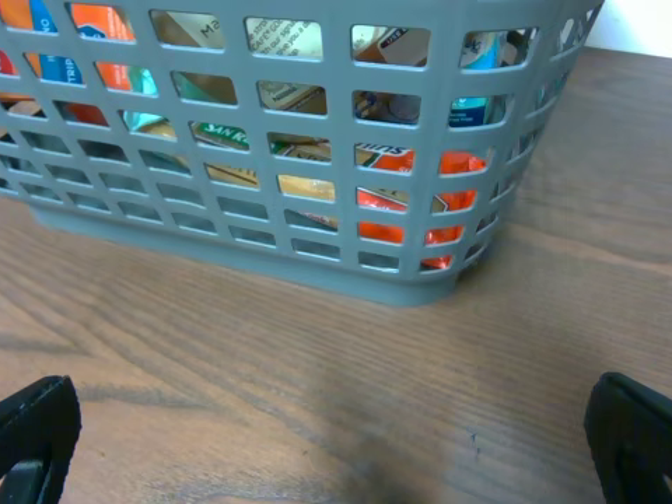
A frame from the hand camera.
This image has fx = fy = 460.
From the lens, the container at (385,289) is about 26.6 cm away.
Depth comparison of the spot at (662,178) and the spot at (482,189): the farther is the spot at (662,178).
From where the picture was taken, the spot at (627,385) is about 8.2 cm away.
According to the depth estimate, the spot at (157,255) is 31.8 cm from the camera.
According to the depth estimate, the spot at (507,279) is 28.9 cm from the camera.
